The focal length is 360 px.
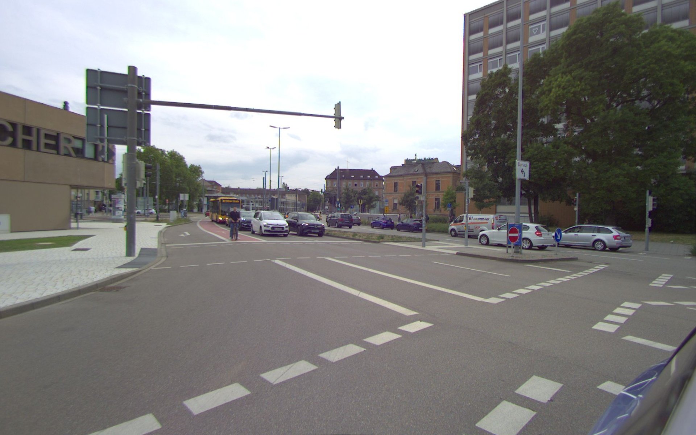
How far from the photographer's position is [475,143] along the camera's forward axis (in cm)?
3755

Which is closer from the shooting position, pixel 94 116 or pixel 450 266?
pixel 450 266

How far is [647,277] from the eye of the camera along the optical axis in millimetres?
10049

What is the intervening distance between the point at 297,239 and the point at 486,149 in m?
24.5

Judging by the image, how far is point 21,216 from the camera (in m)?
20.8

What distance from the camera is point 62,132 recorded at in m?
23.2

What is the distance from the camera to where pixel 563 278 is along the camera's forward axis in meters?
9.19

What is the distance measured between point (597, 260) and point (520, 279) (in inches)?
301

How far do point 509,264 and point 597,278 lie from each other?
8.43 ft

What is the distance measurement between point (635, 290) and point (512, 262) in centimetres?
484

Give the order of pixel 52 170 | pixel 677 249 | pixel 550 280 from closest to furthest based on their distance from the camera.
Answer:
1. pixel 550 280
2. pixel 677 249
3. pixel 52 170

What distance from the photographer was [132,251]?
1212 centimetres

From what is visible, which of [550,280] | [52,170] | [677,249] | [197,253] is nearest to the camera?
[550,280]

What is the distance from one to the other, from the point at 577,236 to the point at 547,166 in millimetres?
10066

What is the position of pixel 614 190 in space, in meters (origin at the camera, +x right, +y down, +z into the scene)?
(21.81, -1.73, 28.97)

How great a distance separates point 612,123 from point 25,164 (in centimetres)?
4062

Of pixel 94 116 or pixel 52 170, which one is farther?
pixel 52 170

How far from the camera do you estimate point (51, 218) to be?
22487 mm

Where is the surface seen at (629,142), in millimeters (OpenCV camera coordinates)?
(28169, -6731, 35382)

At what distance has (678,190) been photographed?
90.5ft

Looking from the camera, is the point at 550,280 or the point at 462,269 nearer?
the point at 550,280

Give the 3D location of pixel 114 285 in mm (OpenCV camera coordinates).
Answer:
(-4761, 1437, 7487)

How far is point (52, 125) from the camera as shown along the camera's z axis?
73.7 feet
